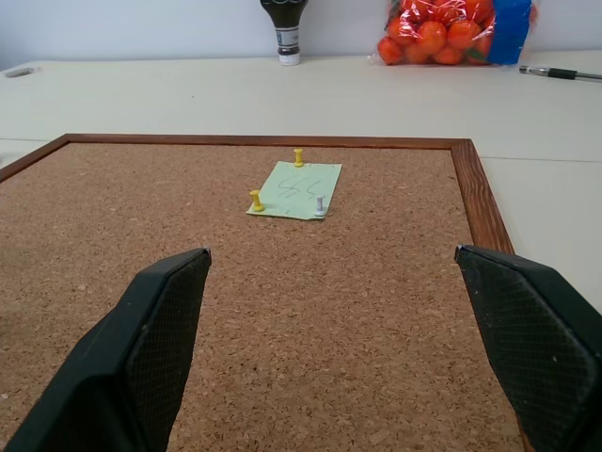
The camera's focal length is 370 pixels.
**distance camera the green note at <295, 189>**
around 25.1 cm

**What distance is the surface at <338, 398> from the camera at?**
around 13.0 cm

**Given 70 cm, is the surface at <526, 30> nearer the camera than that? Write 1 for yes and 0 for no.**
1

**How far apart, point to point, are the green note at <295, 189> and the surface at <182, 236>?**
around 8.0 cm

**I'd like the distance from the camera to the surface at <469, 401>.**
around 12.6 cm

